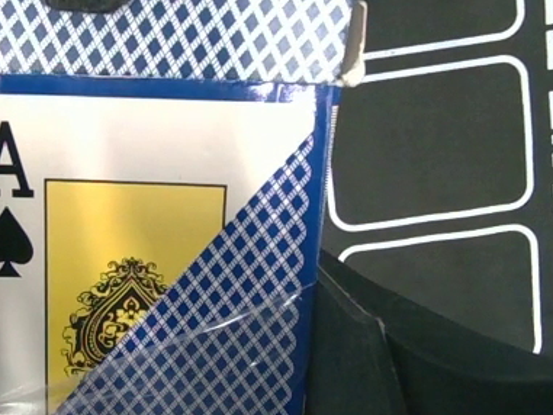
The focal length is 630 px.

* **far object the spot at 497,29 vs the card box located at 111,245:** spot at 497,29
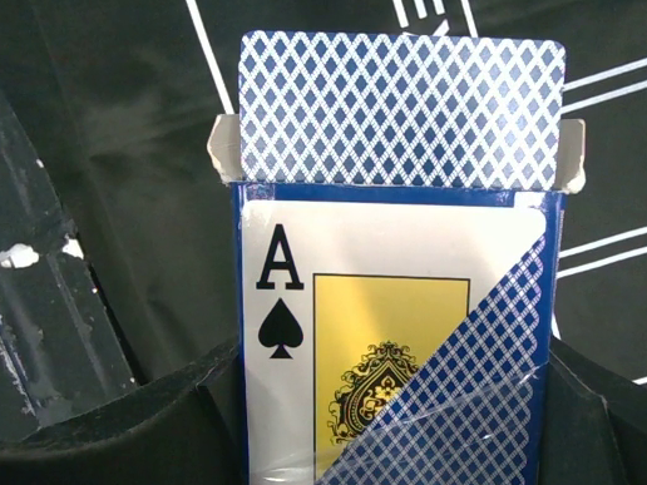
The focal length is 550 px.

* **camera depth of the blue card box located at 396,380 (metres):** 0.110
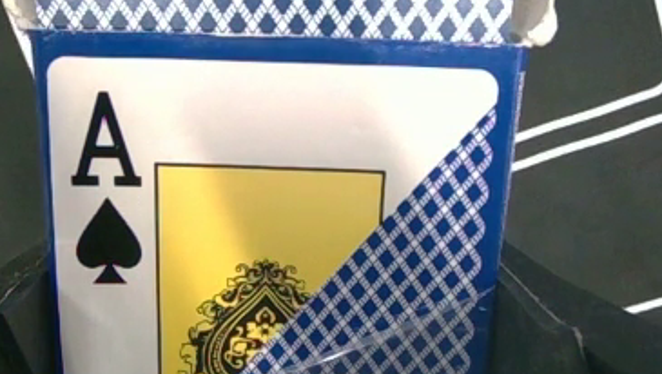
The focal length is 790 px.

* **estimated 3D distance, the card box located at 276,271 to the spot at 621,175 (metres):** 0.218
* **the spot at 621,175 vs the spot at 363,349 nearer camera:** spot at 363,349
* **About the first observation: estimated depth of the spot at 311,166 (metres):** 0.109
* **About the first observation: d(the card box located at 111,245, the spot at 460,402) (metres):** 0.060
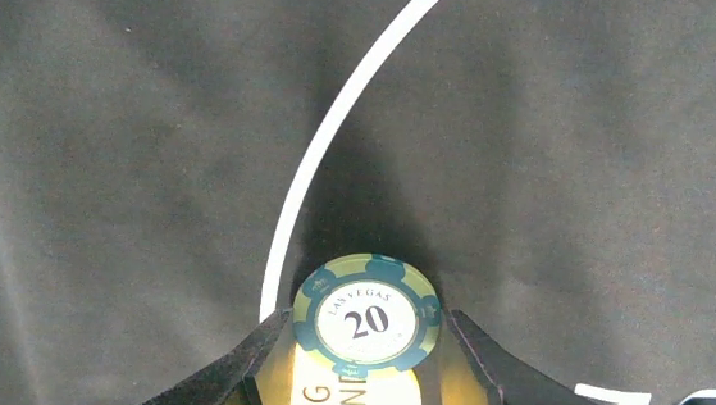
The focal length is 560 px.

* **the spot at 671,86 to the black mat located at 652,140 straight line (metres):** 0.013
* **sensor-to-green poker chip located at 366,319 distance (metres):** 0.141
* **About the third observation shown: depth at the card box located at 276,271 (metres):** 0.111
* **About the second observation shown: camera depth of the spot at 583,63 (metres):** 0.247
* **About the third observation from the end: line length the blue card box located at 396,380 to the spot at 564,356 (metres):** 0.036
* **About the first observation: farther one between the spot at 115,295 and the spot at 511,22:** spot at 511,22
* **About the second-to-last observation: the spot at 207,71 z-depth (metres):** 0.101
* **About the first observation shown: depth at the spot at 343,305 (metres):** 0.109
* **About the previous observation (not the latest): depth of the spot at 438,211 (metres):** 0.109
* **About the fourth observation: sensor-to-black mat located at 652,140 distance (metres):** 0.134
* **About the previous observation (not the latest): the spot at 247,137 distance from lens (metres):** 0.104
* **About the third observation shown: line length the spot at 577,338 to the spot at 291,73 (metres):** 0.047
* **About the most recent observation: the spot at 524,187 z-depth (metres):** 0.141
